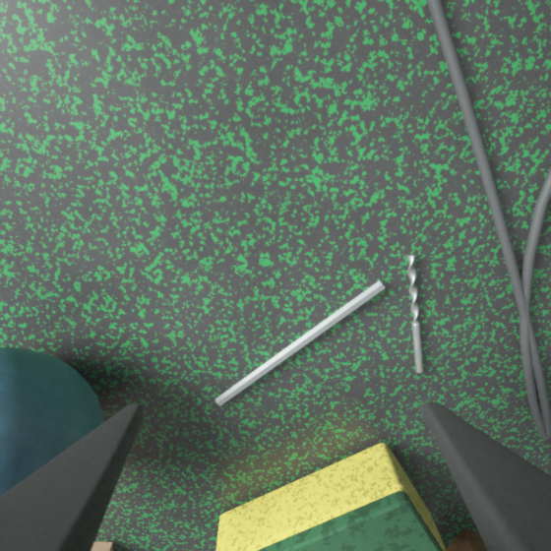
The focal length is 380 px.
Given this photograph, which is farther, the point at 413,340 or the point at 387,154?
the point at 413,340

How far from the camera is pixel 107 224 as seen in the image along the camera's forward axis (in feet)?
0.429

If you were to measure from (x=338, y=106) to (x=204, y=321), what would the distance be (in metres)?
0.089

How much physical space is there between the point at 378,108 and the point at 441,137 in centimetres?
2.3

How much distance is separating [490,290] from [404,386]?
2.04 inches

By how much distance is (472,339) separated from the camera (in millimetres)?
153

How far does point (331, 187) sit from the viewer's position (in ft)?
0.422

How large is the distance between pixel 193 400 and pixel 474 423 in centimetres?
12.5

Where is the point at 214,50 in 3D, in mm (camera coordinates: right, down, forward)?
(-18, -67, 112)

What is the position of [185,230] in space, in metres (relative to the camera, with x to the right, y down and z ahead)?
(-0.031, -0.016, 0.132)

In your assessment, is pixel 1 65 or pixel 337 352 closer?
pixel 1 65

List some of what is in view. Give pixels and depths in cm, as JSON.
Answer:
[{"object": "sponge", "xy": [336, 512], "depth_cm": 15.4}]

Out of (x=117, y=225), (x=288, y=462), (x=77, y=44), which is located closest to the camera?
(x=77, y=44)

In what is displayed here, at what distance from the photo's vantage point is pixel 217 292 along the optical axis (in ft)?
0.465

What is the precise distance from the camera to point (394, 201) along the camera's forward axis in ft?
0.430

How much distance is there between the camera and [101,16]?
0.356 feet

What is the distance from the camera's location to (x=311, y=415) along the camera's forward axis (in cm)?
16.5

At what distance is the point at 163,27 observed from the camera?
0.360ft
